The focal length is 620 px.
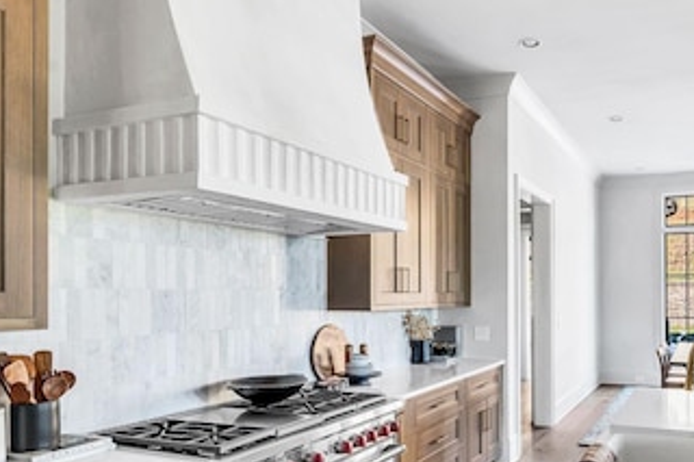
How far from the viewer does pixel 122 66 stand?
238 cm

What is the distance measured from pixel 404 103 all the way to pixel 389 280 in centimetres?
113

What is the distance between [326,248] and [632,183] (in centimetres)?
639

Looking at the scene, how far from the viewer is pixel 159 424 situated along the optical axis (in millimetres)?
2528

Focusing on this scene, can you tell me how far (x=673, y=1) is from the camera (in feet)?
11.3

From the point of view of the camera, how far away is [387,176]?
3060 mm

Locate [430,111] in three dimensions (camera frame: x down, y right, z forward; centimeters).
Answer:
(-80, 60, 434)

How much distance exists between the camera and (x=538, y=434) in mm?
5469

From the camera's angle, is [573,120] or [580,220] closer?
[573,120]

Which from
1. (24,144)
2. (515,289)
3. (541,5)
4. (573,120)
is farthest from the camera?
(573,120)

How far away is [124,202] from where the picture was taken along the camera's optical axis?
7.97ft

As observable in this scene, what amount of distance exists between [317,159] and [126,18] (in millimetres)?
778

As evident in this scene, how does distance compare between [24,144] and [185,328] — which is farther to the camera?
[185,328]

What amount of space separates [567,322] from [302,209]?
4.85 metres

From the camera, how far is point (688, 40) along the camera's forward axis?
3.94m

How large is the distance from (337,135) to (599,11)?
6.58 ft

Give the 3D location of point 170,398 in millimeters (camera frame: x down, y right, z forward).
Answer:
(716, -716, 2739)

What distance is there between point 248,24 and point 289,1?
1.13 feet

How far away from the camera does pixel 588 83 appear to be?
4.87m

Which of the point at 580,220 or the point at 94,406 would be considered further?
the point at 580,220

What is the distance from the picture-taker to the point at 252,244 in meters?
3.24

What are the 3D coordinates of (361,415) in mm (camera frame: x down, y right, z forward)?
(846, 74, 2787)

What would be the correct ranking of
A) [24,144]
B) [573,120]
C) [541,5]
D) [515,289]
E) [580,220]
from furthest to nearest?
[580,220], [573,120], [515,289], [541,5], [24,144]
